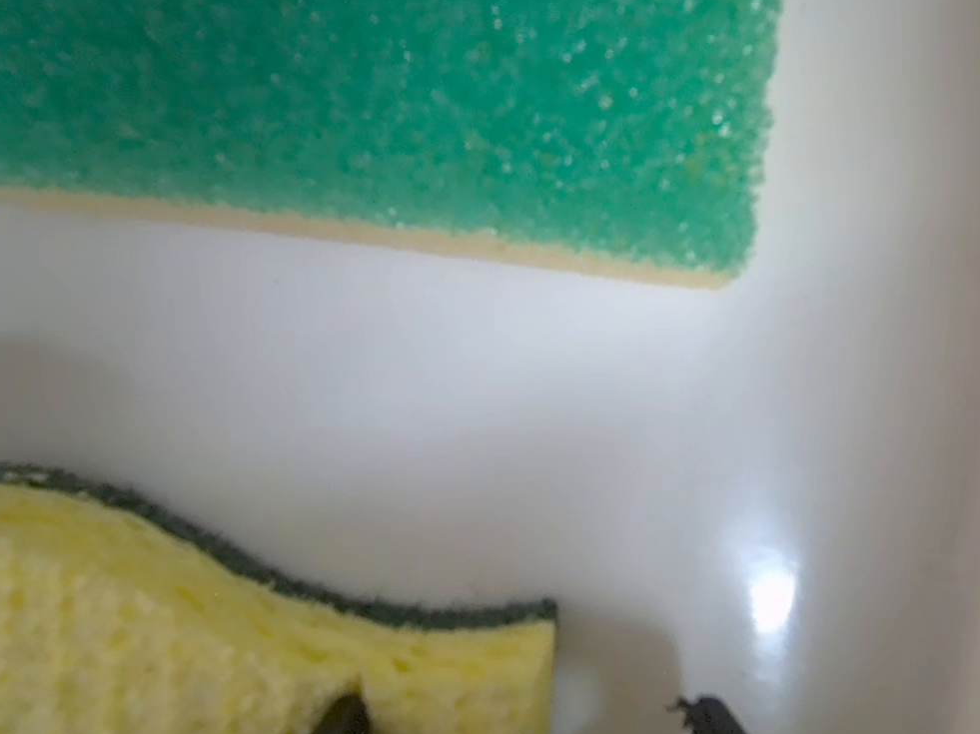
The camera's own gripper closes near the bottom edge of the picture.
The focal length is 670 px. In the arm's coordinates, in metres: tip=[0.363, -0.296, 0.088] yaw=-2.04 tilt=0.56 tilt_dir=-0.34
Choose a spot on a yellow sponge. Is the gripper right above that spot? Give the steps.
Yellow sponge: at (14, 706)
Where the gripper would land: (529, 733)
Error right in the image ≈ -0.068 m
Error up in the image ≈ 0.006 m
Image right, in the arm's axes = (cos(yaw), sin(yaw)) = (cos(-2.04), sin(-2.04)) = (-0.452, -0.892)
Image up, in the arm's axes = (-sin(yaw), cos(yaw)) = (0.892, -0.452)
Move = error right * image right + error up * image up = -0.068 * (-0.452, -0.892) + 0.006 * (0.892, -0.452) = (0.036, 0.058) m
Target = tip + move = (0.363, -0.296) + (0.036, 0.058) = (0.399, -0.238) m
Distance to move = sqrt(0.036^2 + 0.058^2) = 0.068 m
Lined up (within 0.02 m)? 0.068 >= 0.02, so no
